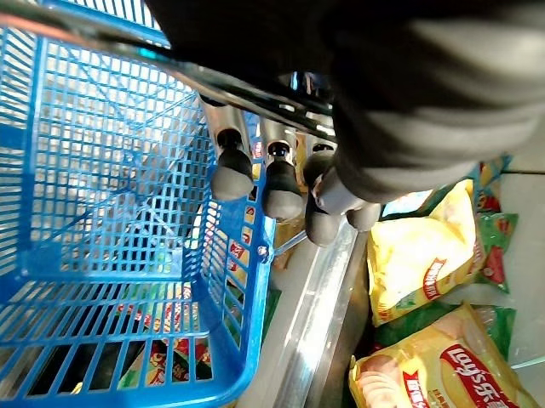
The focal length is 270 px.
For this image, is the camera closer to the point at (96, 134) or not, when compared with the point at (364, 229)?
No
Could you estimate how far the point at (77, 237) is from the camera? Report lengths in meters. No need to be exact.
About 0.35 m.
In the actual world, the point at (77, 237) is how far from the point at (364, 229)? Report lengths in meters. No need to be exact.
I get 0.37 m.
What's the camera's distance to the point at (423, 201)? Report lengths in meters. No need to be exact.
Around 0.48 m.
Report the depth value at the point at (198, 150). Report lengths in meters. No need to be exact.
Around 0.39 m.
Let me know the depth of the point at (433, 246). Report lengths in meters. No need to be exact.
The camera is 0.42 m from the point at (433, 246).
